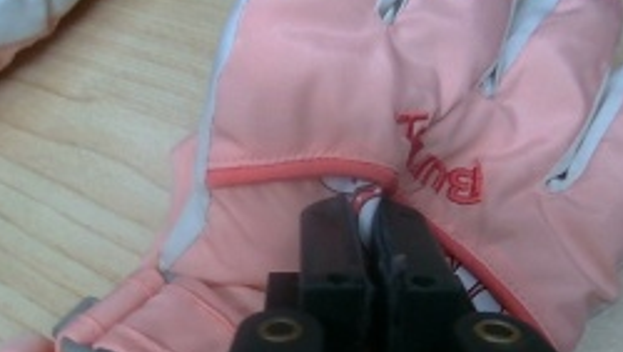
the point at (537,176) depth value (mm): 106
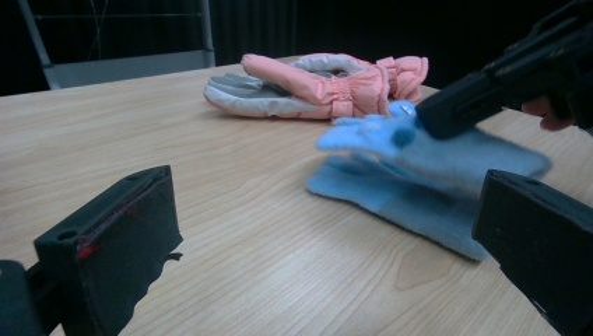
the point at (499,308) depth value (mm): 147
